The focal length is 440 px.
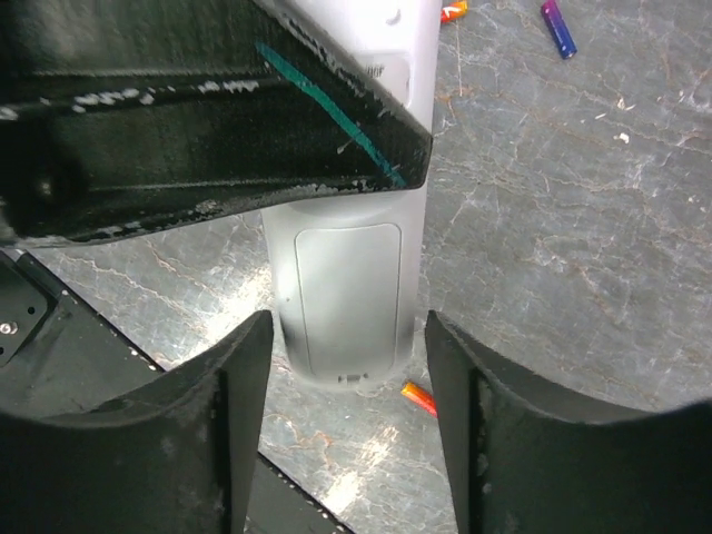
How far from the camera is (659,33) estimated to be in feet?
1.037

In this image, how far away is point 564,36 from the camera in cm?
31.3

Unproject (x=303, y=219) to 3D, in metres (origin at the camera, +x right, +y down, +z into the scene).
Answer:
(-0.013, -0.012, 0.108)

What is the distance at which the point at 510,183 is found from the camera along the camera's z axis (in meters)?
0.320

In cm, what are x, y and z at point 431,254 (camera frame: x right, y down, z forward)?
(5.7, -1.0, 32.2)

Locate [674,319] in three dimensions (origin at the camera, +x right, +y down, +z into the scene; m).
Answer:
(0.228, 0.037, 0.306)

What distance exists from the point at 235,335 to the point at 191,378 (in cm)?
3.1

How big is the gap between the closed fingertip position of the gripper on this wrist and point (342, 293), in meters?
0.029

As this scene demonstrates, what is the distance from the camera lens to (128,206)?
0.081 metres

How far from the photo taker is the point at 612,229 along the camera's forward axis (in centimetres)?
31.2

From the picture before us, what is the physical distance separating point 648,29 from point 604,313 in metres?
0.211

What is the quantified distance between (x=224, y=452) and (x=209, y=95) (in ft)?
0.232

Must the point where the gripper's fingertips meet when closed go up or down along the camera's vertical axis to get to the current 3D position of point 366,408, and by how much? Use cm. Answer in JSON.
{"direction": "down", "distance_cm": 8.6}

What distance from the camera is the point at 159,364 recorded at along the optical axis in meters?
0.336

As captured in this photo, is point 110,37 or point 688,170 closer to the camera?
point 110,37

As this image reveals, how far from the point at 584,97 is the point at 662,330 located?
0.178 meters

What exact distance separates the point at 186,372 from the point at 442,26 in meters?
0.331

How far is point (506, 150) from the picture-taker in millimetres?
321

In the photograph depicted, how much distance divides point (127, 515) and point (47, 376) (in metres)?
0.355

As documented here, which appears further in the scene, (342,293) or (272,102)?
(342,293)

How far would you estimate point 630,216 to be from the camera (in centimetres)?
31.2

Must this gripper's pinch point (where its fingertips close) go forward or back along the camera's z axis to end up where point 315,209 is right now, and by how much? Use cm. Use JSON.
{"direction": "back", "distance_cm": 4.3}

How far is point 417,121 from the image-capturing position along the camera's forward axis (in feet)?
0.299

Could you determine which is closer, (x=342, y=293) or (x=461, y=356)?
(x=461, y=356)

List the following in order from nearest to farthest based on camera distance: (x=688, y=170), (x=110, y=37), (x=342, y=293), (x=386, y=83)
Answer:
1. (x=110, y=37)
2. (x=386, y=83)
3. (x=342, y=293)
4. (x=688, y=170)

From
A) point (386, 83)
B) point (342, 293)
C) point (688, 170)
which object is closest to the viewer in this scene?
point (386, 83)

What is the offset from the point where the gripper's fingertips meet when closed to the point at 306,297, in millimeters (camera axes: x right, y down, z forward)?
(-11, -10, -25)
